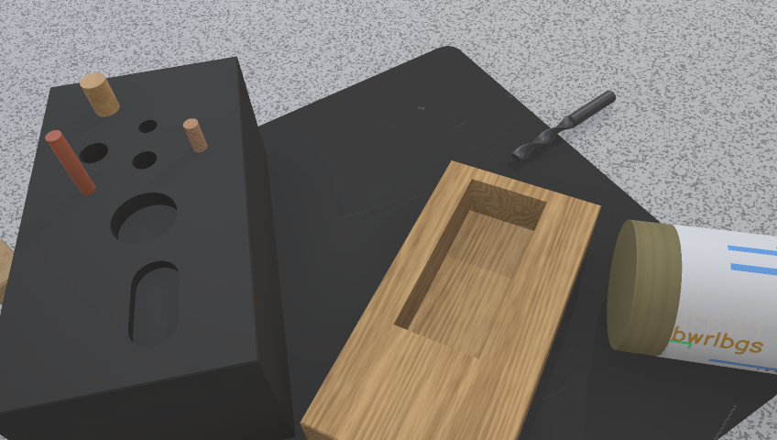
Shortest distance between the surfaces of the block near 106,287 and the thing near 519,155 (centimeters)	12.3
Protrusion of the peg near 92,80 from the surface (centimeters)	1.5
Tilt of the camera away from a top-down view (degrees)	39
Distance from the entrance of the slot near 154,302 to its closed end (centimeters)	0.4
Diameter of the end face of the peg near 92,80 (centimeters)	1.0
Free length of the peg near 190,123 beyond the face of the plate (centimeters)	1.3
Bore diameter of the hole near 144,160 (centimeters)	1.0
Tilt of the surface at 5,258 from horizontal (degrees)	0
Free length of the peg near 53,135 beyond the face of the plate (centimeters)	2.8
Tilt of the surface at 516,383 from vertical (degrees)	90
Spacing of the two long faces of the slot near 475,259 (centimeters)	3.4
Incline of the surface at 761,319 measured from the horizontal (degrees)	48
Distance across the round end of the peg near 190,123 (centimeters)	0.6
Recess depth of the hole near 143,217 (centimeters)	0.7
